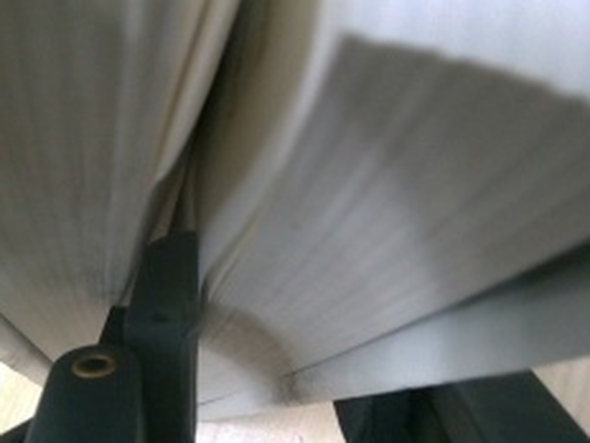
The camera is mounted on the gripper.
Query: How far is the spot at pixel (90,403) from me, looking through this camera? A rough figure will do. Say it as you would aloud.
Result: Six centimetres
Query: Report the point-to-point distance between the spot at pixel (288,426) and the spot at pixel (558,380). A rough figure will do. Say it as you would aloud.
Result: Nine centimetres
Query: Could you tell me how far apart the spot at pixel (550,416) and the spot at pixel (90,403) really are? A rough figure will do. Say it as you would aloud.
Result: Five centimetres
